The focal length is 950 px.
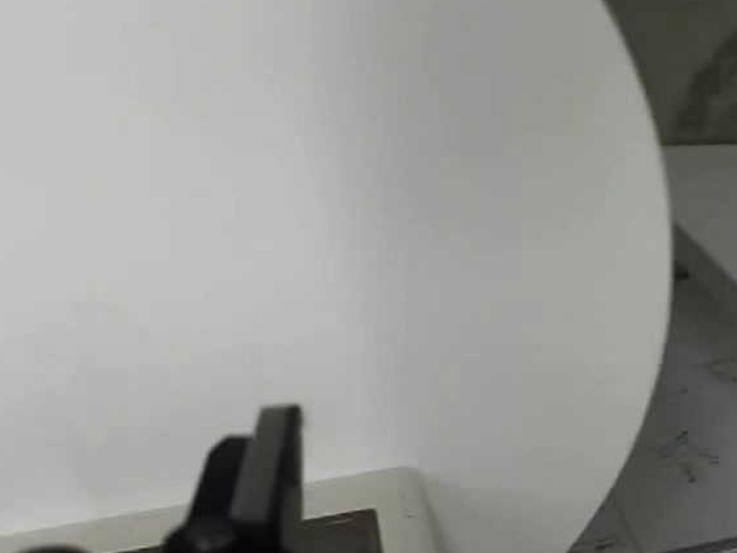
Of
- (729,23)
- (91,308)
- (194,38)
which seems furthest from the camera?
(729,23)

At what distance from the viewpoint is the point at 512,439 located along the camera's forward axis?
30.73 inches

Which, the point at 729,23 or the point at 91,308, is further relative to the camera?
the point at 729,23

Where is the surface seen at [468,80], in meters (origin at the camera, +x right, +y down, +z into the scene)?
(0.068, -0.132, 0.653)

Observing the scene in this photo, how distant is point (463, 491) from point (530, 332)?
159 mm

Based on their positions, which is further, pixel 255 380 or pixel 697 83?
pixel 697 83

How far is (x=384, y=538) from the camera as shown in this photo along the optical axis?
0.707m

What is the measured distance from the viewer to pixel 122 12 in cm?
61.5

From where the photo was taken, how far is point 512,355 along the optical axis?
0.747m

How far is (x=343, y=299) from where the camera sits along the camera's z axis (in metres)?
0.714

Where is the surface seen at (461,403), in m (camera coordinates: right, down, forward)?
(0.075, 0.103, 0.761)

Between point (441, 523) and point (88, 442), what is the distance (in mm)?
302

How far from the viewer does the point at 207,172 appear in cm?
66.4

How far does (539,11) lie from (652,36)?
2.581 ft

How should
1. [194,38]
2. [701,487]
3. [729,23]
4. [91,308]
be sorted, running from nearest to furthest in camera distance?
[194,38]
[91,308]
[701,487]
[729,23]

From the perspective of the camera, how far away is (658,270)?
0.728m

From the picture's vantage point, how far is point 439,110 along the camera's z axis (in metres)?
0.660

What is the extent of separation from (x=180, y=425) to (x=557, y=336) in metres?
0.305

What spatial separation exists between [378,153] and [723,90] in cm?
90.6

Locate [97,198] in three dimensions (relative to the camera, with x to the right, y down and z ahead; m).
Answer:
(-0.187, -0.053, 0.665)

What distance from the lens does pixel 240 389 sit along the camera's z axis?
0.738 meters

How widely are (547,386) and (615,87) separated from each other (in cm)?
24.1

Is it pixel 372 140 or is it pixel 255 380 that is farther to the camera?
pixel 255 380
